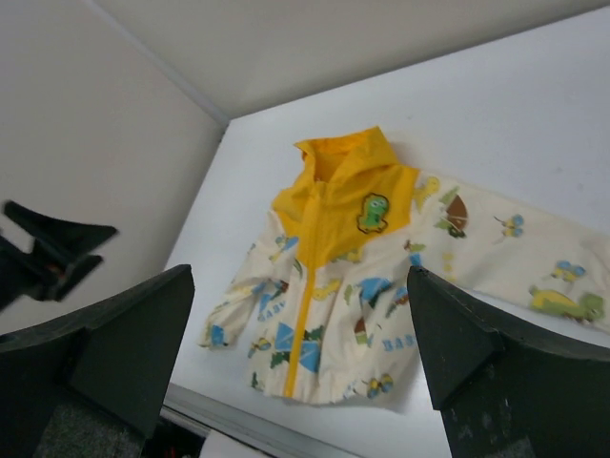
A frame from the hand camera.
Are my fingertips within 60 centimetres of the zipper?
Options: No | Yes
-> Yes
